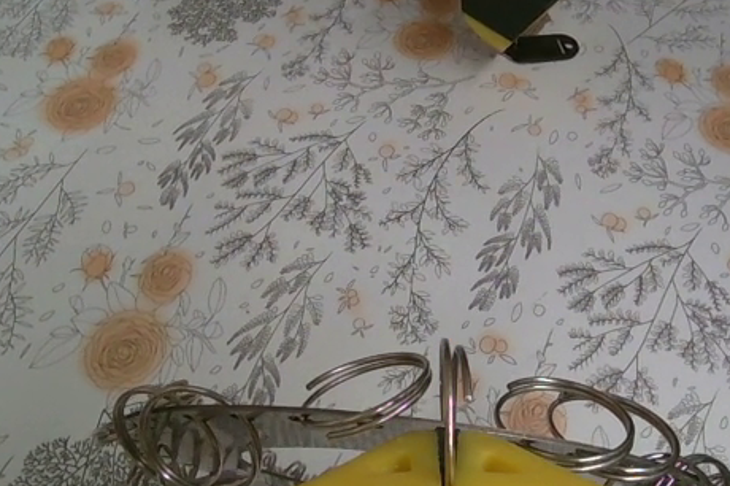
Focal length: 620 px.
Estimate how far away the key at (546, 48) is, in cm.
41.9
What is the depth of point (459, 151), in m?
0.363
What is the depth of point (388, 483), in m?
0.074
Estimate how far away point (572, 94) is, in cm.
38.7
